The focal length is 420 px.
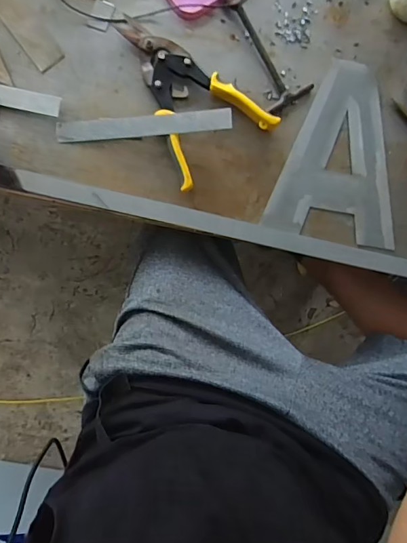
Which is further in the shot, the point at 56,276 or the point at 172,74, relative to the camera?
the point at 56,276

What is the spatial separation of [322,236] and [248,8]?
1.058ft

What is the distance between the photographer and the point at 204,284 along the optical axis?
0.593 m

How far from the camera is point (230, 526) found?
319 mm

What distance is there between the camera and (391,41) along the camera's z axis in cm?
58.1

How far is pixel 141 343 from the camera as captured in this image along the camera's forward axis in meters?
0.544

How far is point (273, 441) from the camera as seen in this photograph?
48.0 cm

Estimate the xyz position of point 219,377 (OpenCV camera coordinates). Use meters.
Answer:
(0.021, 0.134, 0.527)

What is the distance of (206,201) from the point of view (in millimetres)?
572

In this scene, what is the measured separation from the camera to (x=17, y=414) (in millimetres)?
1309

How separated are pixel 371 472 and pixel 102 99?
594mm

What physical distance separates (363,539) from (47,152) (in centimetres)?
62.9

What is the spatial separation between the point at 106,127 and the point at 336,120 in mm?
311

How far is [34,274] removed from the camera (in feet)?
4.279

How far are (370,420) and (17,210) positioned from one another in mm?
1150

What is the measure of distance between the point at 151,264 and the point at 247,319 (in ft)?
0.513

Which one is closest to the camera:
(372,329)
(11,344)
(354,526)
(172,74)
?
(354,526)

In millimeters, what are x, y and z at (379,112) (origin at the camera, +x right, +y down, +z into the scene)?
(246, -222, 573)

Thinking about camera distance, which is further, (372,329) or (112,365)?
(372,329)

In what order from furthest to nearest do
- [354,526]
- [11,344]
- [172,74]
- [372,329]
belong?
1. [11,344]
2. [372,329]
3. [172,74]
4. [354,526]

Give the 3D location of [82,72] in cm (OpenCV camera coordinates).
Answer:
(-15.7, -25.9, 55.9)

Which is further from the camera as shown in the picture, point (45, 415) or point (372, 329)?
point (45, 415)

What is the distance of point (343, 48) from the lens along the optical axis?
1.884 feet
